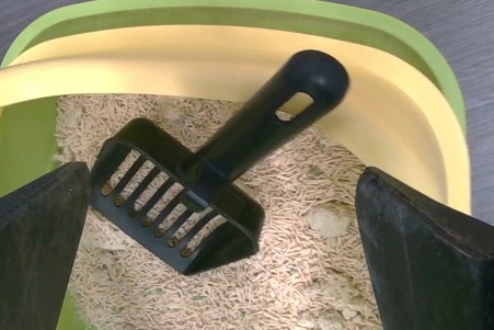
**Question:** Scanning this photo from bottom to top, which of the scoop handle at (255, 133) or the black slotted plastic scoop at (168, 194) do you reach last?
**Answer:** the scoop handle

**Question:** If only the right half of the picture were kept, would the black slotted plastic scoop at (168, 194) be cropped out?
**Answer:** yes

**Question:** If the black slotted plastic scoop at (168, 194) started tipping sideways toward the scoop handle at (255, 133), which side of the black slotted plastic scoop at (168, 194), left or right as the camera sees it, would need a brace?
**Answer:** right

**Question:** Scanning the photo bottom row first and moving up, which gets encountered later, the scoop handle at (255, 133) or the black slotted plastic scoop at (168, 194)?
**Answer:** the scoop handle

